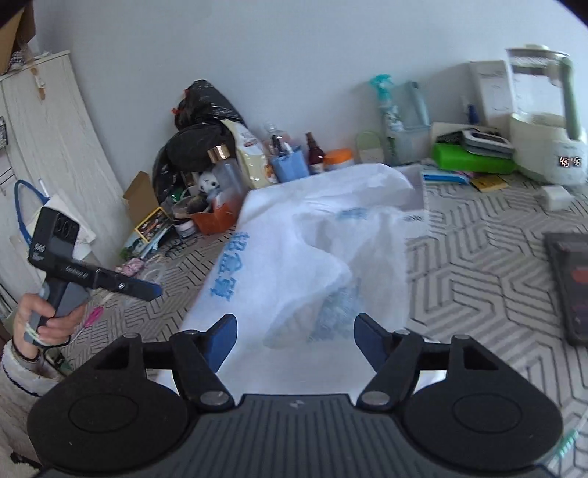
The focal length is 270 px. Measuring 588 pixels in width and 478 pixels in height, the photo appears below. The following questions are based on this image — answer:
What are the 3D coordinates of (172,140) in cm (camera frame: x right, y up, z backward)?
(-30.5, 28.0, -58.9)

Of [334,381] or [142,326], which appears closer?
[334,381]

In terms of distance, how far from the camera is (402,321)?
0.823ft

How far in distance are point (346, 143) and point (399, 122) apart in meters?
0.150

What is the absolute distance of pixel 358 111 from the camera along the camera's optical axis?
1.841 ft

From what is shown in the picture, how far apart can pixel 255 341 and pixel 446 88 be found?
599 mm

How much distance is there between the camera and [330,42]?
0.478m

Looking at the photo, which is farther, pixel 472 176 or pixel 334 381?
pixel 472 176

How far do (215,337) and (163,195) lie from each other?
27.89 inches

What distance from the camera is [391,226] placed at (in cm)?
32.3

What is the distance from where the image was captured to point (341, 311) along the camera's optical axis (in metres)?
0.287

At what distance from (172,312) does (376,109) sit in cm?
58.8

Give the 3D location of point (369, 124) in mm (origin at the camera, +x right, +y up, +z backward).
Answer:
(171, 298, -571)

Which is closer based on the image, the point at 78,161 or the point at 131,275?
the point at 131,275

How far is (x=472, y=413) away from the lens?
43 mm

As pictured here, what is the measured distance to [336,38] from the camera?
0.468 m

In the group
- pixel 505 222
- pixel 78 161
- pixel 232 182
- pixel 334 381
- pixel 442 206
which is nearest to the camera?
pixel 334 381

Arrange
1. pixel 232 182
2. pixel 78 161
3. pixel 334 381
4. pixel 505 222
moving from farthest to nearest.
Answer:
pixel 78 161
pixel 232 182
pixel 505 222
pixel 334 381

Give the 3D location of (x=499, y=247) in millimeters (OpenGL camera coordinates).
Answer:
(249, 8, -267)

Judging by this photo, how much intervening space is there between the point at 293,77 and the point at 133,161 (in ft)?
2.518

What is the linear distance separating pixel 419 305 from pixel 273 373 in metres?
0.162

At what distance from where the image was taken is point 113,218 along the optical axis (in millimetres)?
1029

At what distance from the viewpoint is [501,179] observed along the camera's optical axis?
372 millimetres
